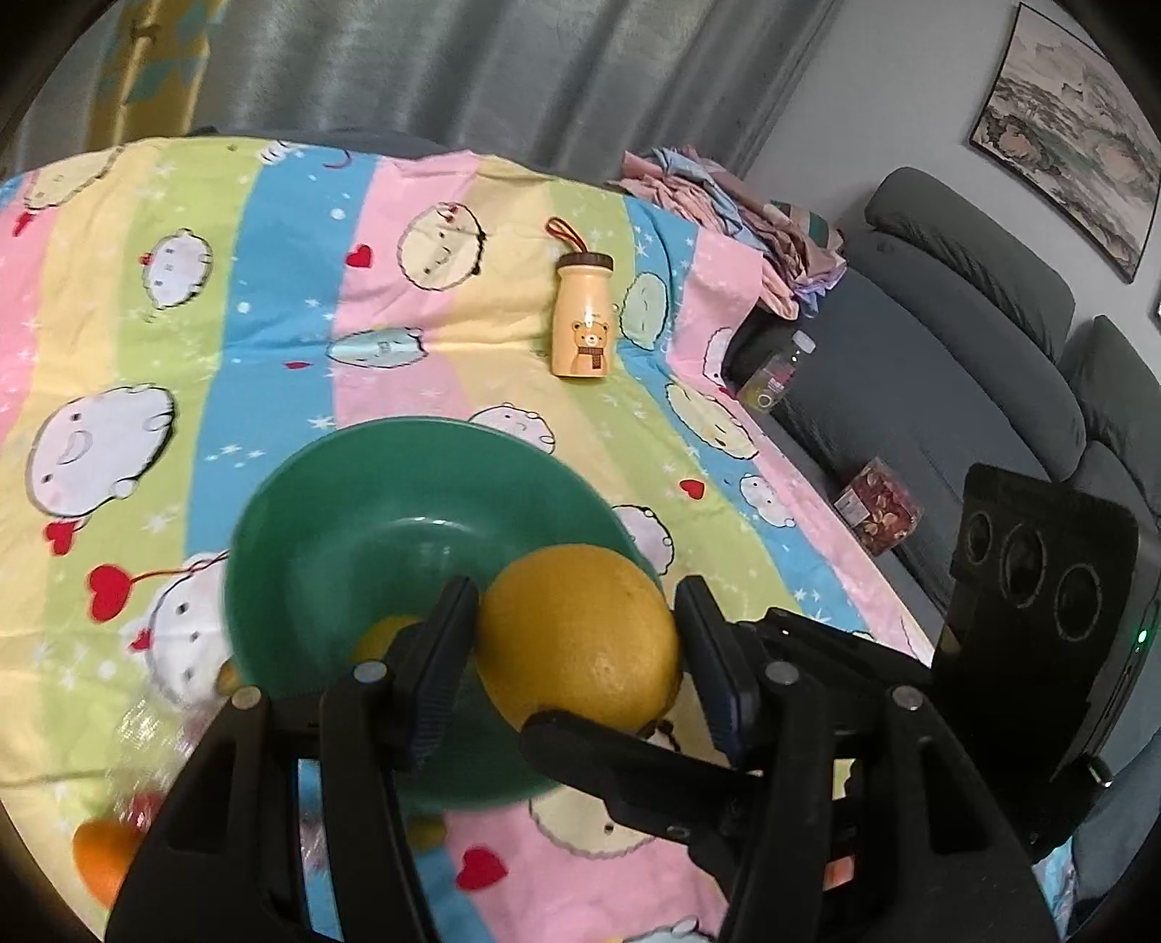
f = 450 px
Q1. Jaw opening for the yellow bottle at pixel <582, 315>?
[A] 0.134 m
[B] 0.063 m
A1. [B] 0.063 m

Q2. Could you estimate how far the lemon at pixel <574, 629> is from the camera?
[A] 0.053 m
[B] 0.093 m
[C] 0.163 m
[D] 0.030 m
A2. [B] 0.093 m

Q3. If you stretched a string from the yellow bottle at pixel <582, 315> straight to the lemon at pixel <574, 629>, how long would it be?
[A] 0.587 m
[B] 0.290 m
[C] 0.413 m
A3. [C] 0.413 m

